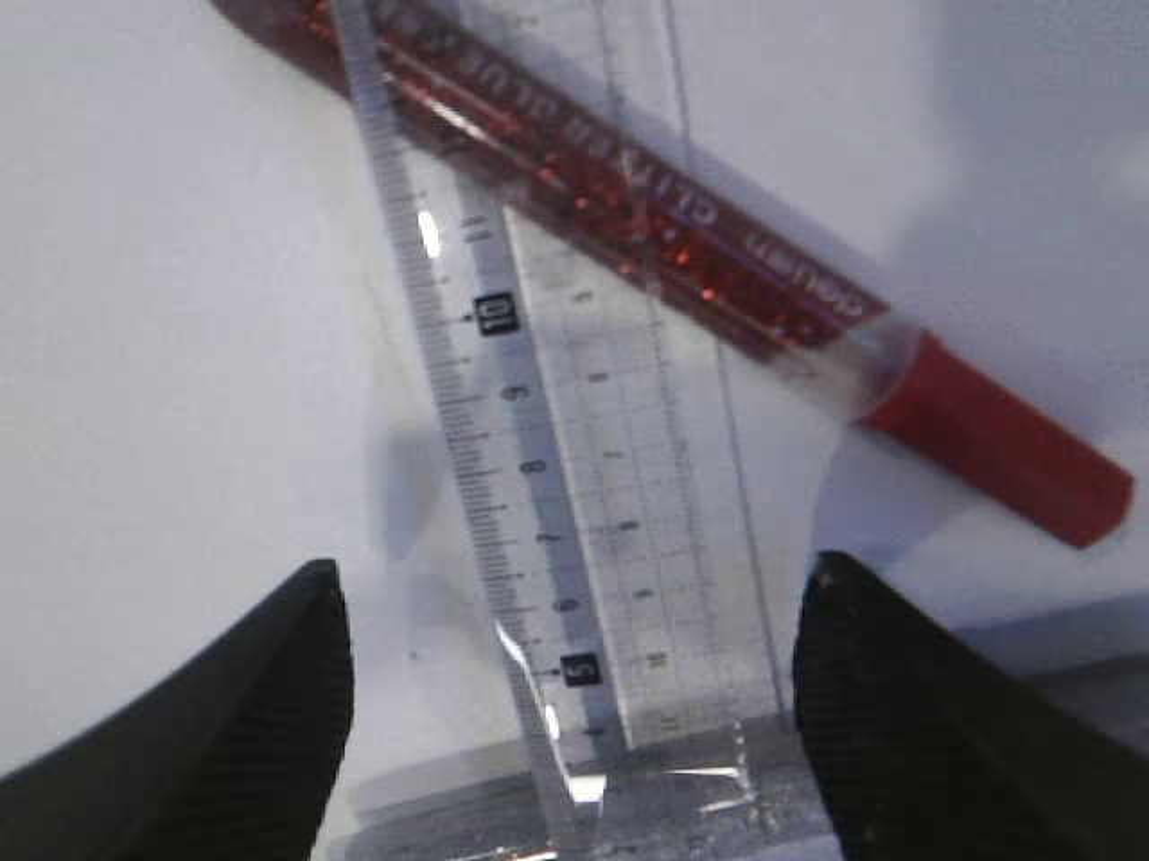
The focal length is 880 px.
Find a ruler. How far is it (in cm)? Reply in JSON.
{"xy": [632, 619], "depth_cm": 11.7}
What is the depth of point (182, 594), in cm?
14.0
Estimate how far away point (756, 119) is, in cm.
10.7
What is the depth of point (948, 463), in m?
0.110
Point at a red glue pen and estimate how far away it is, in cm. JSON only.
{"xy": [469, 103], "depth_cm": 9.8}
